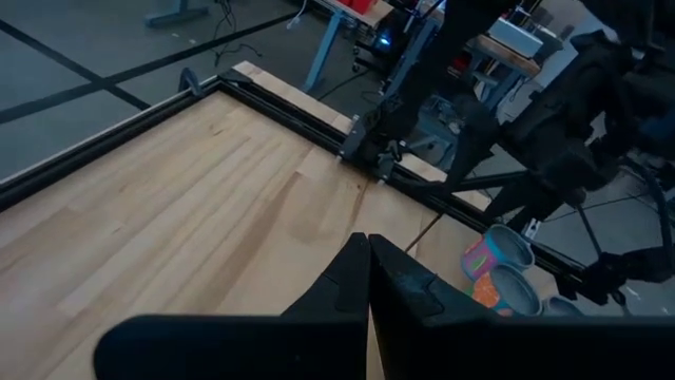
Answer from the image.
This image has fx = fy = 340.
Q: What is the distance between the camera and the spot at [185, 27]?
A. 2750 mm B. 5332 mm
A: A
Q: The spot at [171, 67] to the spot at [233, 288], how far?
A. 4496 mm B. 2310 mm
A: B
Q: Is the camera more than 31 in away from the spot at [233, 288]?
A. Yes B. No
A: B
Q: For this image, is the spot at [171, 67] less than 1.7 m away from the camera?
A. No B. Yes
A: A
